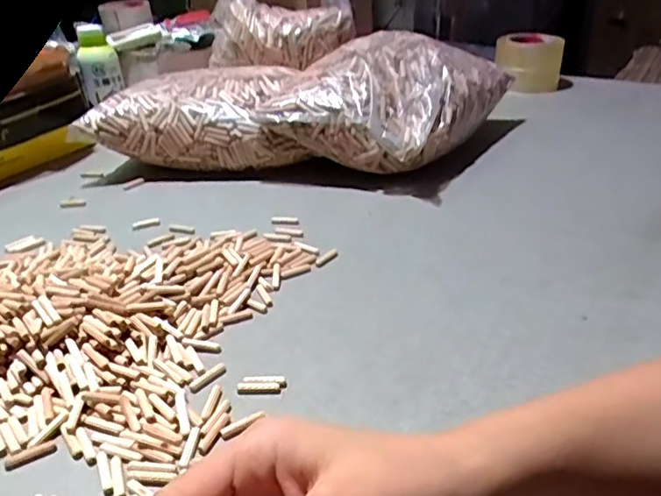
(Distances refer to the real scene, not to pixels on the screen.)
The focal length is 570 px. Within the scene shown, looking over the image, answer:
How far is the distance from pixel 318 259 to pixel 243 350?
0.471 ft

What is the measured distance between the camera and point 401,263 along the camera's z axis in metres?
0.530

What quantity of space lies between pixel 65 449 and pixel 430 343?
25.6cm

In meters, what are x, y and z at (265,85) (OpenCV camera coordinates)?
(-0.091, -0.226, 0.785)

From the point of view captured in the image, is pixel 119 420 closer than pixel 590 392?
No

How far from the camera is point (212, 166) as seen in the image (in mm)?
724

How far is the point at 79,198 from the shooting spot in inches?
26.93

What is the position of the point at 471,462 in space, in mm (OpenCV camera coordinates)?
(57, 87, 231)

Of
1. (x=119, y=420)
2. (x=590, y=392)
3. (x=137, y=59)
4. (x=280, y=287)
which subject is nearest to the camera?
(x=590, y=392)

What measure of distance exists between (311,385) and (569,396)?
17.5 cm

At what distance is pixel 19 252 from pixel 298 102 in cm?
34.8

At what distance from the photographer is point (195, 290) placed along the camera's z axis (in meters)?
0.472

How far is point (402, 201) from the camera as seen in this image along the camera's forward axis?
2.093 feet

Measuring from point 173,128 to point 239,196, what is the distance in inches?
5.22

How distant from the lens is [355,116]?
67.0 cm

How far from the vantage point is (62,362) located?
401mm

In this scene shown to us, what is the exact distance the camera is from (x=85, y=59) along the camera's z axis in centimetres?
93.5

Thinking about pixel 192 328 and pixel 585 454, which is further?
pixel 192 328

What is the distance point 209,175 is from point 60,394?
40.1cm

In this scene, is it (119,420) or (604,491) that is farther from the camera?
(119,420)

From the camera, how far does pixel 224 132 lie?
2.329ft

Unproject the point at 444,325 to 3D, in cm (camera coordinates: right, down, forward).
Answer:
(8.9, 6.0, 44.0)

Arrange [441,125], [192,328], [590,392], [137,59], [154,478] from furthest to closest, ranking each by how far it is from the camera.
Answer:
[137,59] → [441,125] → [192,328] → [154,478] → [590,392]
